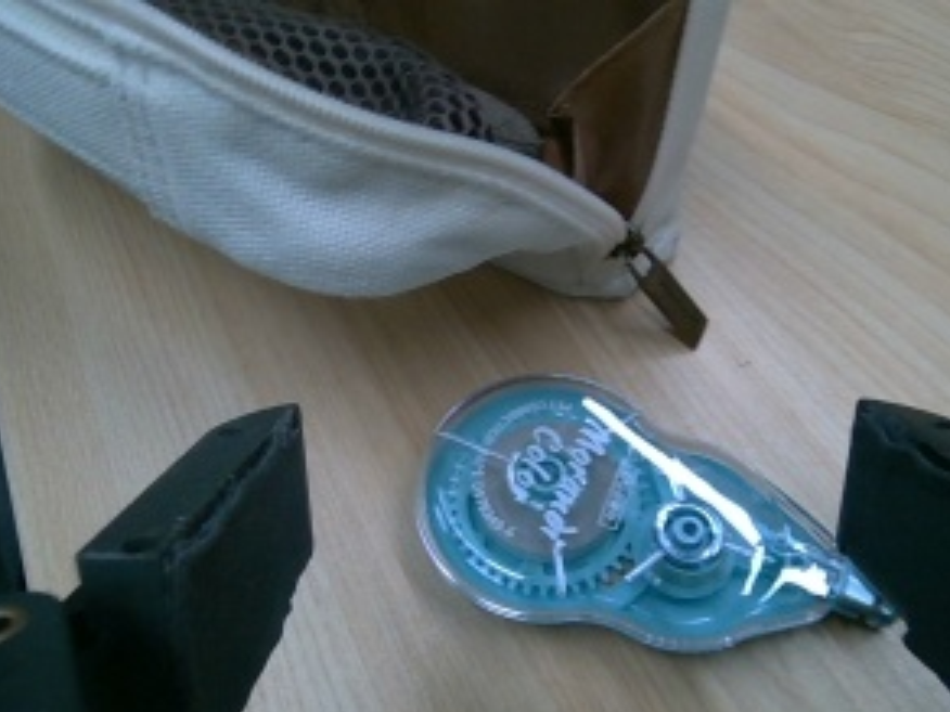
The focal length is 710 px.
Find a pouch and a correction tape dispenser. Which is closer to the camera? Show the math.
Pouch: pixel (352, 203), depth ≈ 10.2 cm
Correction tape dispenser: pixel (597, 525), depth ≈ 13.1 cm
Comparison: 10.2 < 13.1
Closer: pouch
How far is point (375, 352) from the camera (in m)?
0.172
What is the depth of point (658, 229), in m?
0.167
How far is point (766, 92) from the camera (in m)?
0.220
